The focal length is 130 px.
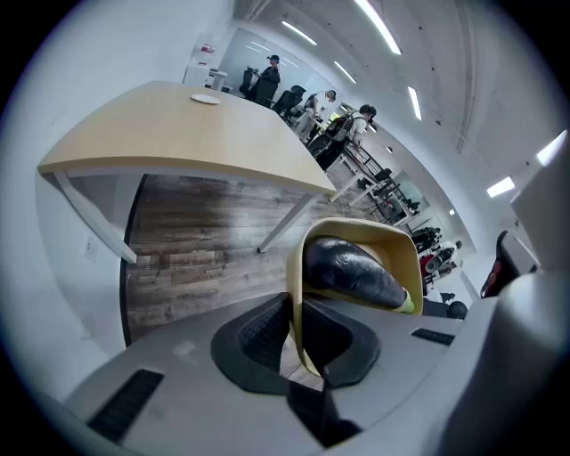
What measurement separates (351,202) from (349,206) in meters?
0.088

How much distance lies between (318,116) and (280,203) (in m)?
2.902

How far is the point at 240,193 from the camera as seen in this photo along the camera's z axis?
4.247 feet

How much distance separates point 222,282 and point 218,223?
18.65 inches

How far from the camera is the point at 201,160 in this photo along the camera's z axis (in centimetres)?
26.6

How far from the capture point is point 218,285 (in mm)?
806

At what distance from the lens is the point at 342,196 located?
2656mm

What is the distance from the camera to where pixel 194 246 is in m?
0.846

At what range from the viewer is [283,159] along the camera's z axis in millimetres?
476

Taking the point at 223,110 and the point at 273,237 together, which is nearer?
the point at 223,110

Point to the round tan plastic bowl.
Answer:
(356,227)

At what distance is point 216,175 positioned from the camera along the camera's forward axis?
32.3 centimetres

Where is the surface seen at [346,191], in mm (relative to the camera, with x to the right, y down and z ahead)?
(1386, -845, 2954)

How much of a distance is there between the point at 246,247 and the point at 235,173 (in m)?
0.796

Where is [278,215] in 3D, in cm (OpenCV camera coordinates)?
(-8.8, -12.6, 141.1)

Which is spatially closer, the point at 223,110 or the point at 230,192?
the point at 223,110

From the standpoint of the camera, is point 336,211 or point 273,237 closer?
point 273,237

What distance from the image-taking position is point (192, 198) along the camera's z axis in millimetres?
1010
